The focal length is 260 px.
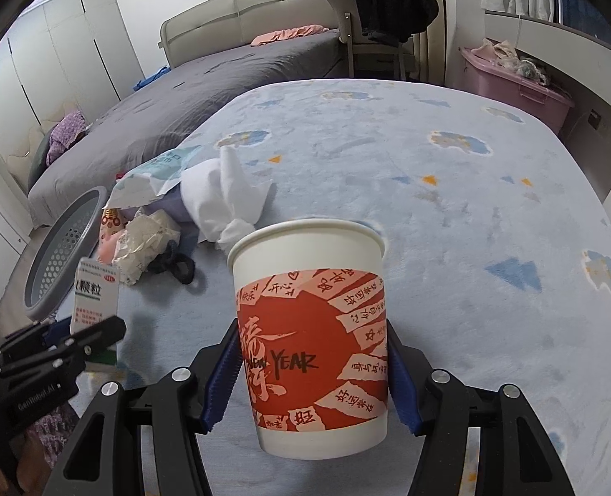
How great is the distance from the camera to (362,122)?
321 millimetres

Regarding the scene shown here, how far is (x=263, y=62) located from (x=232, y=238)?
32.30 inches

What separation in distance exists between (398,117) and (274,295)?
34.9 cm

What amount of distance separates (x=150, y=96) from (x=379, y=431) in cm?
141.9

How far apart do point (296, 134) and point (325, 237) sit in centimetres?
28.1

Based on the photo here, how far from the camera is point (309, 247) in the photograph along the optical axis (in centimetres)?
8.6

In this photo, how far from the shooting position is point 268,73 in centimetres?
65.4

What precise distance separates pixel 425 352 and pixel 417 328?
17mm

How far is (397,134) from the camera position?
289mm

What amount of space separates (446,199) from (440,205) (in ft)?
0.038

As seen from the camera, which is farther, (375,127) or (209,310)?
(375,127)

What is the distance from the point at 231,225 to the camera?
0.178m

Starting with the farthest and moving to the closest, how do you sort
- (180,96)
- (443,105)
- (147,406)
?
(180,96), (443,105), (147,406)

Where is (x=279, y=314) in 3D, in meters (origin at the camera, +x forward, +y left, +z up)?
(0.081, 0.009, -0.021)

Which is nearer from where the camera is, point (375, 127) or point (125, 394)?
point (125, 394)

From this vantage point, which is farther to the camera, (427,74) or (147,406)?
(427,74)

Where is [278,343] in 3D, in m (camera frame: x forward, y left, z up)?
(0.079, 0.009, -0.031)

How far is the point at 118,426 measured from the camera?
45mm

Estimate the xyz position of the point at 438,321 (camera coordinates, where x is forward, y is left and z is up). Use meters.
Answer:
(0.144, -0.085, -0.046)

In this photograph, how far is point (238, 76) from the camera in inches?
23.32

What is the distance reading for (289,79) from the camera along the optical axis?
763 mm

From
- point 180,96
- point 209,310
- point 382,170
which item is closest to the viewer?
point 209,310

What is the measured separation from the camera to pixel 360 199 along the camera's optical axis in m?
0.223
